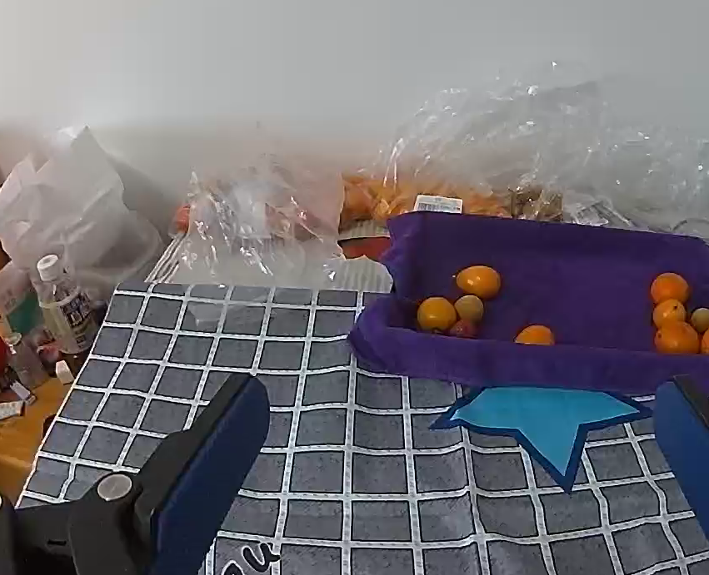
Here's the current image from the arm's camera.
range to point <77, 178>: 573 mm
range to point <276, 471>: 342 mm
range to point <636, 121>: 582 mm
range to point <475, 45>: 568 mm
range to point <687, 225>: 548 mm
range to point <397, 149>: 603 mm
range to point <411, 31>: 570 mm
